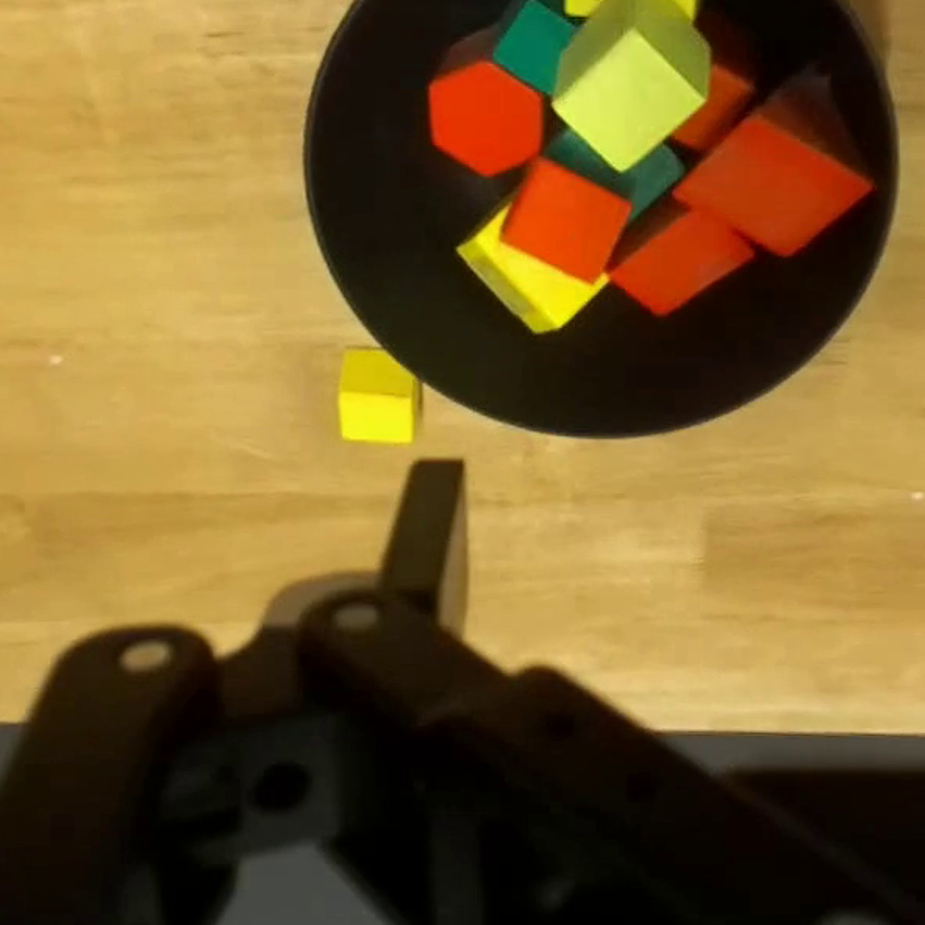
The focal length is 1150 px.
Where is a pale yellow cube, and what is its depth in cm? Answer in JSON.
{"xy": [628, 105], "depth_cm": 31.0}
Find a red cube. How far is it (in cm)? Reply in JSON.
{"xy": [486, 122], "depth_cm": 35.6}
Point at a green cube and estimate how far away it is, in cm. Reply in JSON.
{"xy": [533, 46], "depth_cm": 33.6}
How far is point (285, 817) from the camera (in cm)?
11.4
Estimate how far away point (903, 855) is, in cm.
8.5
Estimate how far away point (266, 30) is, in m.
0.38
